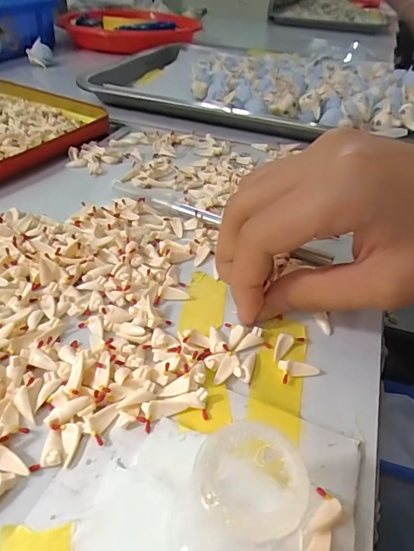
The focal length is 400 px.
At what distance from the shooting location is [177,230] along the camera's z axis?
0.794ft

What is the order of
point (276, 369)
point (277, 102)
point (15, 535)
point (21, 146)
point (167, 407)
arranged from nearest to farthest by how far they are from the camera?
point (15, 535), point (167, 407), point (276, 369), point (21, 146), point (277, 102)

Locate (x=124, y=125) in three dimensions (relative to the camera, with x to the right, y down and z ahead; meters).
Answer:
(-0.076, -0.139, 0.374)

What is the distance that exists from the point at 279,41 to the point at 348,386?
1037mm

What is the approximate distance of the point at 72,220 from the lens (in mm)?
239

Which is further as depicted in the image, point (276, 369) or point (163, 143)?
point (163, 143)

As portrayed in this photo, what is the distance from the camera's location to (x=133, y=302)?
19.1 centimetres

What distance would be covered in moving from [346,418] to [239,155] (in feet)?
0.763

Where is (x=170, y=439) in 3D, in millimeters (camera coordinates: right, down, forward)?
(-12, 56, 136)

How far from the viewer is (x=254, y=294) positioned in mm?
169

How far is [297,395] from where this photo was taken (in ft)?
0.520

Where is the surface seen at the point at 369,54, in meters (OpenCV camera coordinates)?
(0.381, -0.521, 0.962)

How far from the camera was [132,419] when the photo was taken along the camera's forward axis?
0.139m

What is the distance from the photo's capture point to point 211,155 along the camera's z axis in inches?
12.92

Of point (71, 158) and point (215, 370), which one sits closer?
point (215, 370)

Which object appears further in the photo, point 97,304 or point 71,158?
point 71,158

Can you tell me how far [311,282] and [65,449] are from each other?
111mm

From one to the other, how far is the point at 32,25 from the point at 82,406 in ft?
1.889

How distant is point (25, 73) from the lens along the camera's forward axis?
52.0 centimetres

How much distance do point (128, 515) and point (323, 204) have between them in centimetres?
11.5

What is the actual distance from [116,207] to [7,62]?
0.411 metres

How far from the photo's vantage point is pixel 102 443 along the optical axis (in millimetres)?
135

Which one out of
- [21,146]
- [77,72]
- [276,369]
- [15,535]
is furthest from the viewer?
[77,72]
